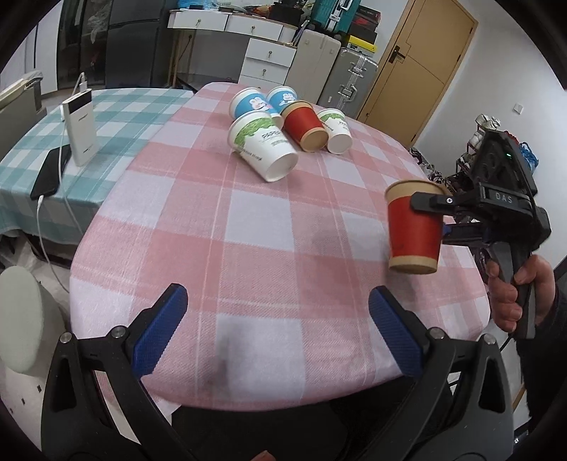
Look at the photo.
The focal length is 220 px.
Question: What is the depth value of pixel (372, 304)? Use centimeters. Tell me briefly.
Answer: Relative to the camera, pixel (372, 304) sits at a depth of 10.7 centimetres.

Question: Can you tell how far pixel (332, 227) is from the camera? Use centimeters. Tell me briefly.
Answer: The distance from the camera to pixel (332, 227) is 27.3 centimetres.

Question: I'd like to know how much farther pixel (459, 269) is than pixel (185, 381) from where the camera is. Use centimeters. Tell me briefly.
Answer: With pixel (185, 381) set to zero depth, pixel (459, 269) sits at 19.5 centimetres.

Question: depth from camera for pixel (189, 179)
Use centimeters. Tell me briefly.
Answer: Pixel (189, 179) is at a depth of 25.3 centimetres.

